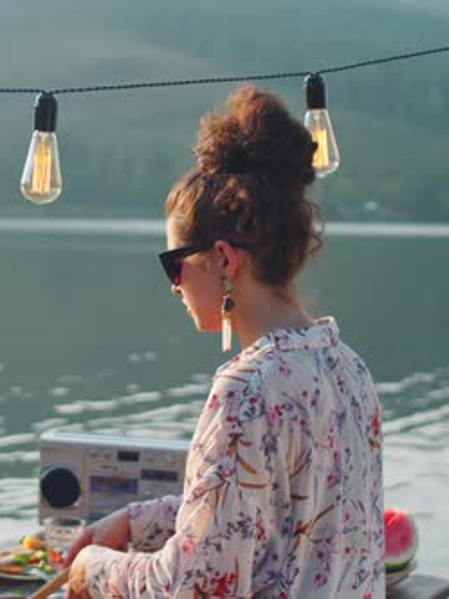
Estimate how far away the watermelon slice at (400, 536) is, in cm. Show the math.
Edges: (400, 510), (401, 570)
True size ~ 15.2 cm
Apparent size = sqrt((401 - 400)**2 + (570 - 510)**2) = 60 px
Focal length ~ 1410 px
Distance from the camera = focal length * true size / apparent size = 1410 * 15.2 / 60 = 357.2 cm
